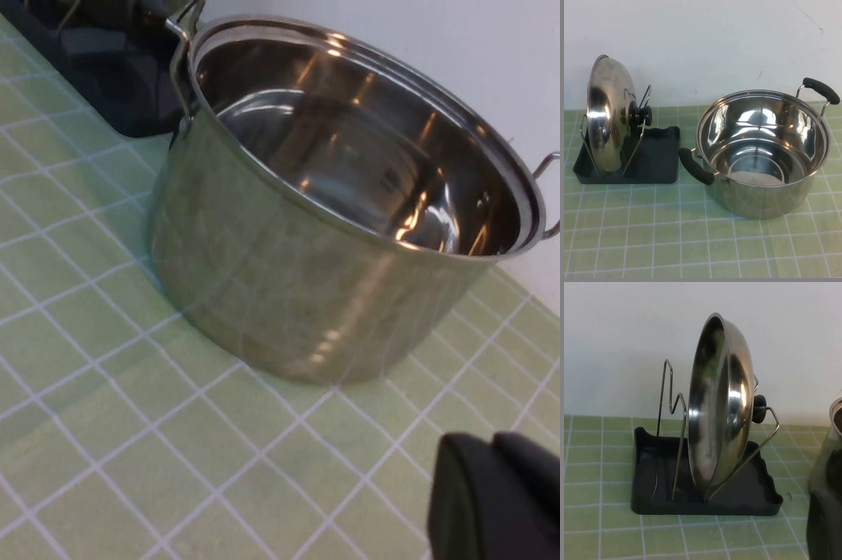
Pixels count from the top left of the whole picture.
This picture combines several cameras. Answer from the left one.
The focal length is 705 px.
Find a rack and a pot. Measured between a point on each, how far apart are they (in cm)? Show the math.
Rack: pixel (109, 63), depth ~ 58.0 cm
Pot: pixel (326, 223), depth ~ 34.6 cm
Difference across the image ~ 20.6 cm
Depth difference = 58.0 - 34.6 = 23.4 cm
Distance = sqrt(difference across the image**2 + depth difference**2) = sqrt(20.6**2 + 23.4**2) = 31.2 cm
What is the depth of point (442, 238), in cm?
49.0
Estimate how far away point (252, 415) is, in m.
0.401
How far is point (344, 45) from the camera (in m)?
0.492
